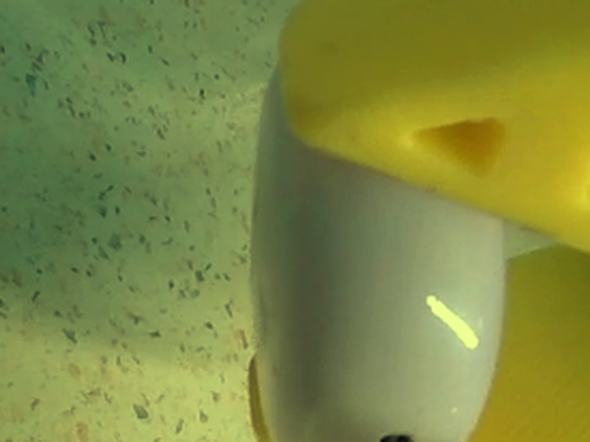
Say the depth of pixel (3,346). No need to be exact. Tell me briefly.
It's roughly 14 cm from the lens.

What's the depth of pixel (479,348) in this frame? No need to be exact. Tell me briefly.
Somewhere near 7 cm.

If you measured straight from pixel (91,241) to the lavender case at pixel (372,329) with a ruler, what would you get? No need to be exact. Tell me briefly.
Around 10 cm.

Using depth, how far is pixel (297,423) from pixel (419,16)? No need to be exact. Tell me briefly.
I get 4 cm.

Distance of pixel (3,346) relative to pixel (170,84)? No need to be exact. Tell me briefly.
Best guess: 9 cm.

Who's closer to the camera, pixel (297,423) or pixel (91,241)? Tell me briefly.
Going with pixel (297,423).

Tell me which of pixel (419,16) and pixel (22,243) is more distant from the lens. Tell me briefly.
It's pixel (22,243).

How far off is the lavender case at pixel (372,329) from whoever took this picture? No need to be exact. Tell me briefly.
Its depth is about 7 cm.

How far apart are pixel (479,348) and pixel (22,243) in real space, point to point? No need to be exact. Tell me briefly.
I'd say 10 cm.

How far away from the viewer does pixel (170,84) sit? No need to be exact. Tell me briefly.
20 cm.

